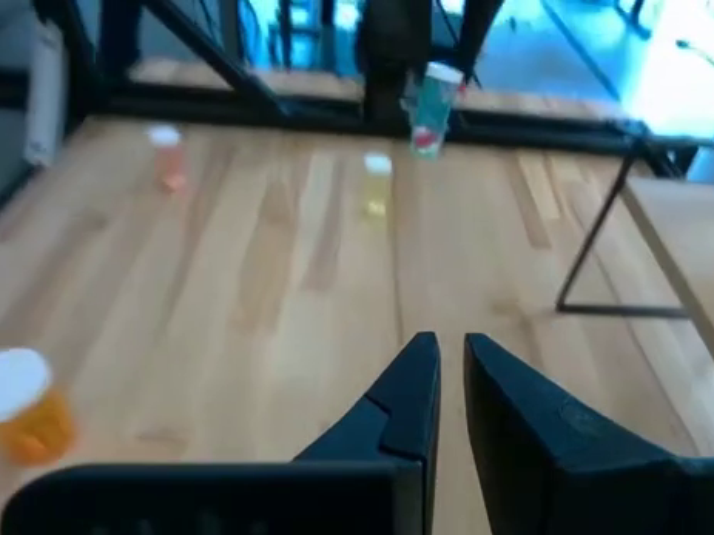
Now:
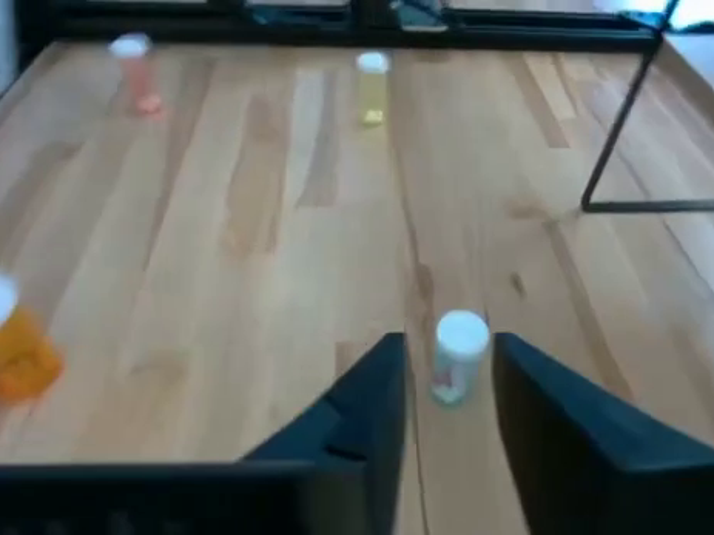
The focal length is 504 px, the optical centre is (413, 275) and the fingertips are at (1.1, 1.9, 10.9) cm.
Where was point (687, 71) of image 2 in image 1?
[638, 210]
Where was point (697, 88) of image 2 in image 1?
[647, 232]
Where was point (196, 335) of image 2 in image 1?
[201, 407]
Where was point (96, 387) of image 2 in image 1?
[107, 455]
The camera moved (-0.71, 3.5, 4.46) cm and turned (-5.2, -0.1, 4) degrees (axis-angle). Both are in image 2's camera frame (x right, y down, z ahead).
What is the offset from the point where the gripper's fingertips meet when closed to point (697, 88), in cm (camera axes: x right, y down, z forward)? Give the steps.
Same point in image 1: (647, 232)
Lens distortion: small
With the camera's turn undone = (647, 232) rotated by (5.2, 0.1, -4) degrees = (646, 169)
Disparity in y = 169 - 88 = 81 px
Pixels from centre = 169 - 275 = -106 px
Depth = (focal length * move down - pixels from centre * move ahead) / disparity = (504 * 3.5 - (-106) * 4.46) / 81 = (1764 - (-472.76)) / 81 = 2236.76 / 81 = 27.6 cm
Right of the camera ≈ 15.9 cm
Down from the camera ≈ -10.3 cm
Offset = (right, down, depth) - fingertips = (15.9, -10.3, 27.6) - (1.1, 1.9, 10.9) = (14.8, -12.2, 16.7) cm
Between the fingers? no
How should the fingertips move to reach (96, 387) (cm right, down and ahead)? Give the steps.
Same point in image 1: (107, 455)
Lens distortion: small
With the camera's turn undone = (107, 455) rotated by (5.2, 0.1, -4) degrees = (128, 425)
Disparity in y = 425 - 387 = 38 px
Pixels from centre = 425 - 275 = 150 px
Depth = (focal length * move down - pixels from centre * move ahead) / disparity = (504 * 3.5 - 150 * 4.46) / 38 = (1764 - 669) / 38 = 1095 / 38 = 28.8 cm
Right of the camera ≈ -18.4 cm
Down from the camera ≈ 6.5 cm
Offset = (right, down, depth) - fingertips = (-18.4, 6.5, 28.8) - (1.1, 1.9, 10.9) = (-19.5, 4.6, 17.9) cm
Between the fingers? no
